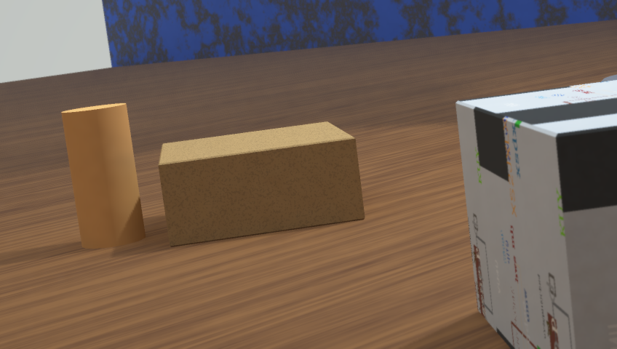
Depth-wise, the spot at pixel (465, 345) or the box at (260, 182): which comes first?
the spot at pixel (465, 345)

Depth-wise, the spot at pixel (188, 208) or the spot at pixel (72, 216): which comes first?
the spot at pixel (188, 208)

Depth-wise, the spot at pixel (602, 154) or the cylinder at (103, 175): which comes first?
the spot at pixel (602, 154)

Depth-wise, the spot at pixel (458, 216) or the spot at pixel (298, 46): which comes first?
the spot at pixel (458, 216)

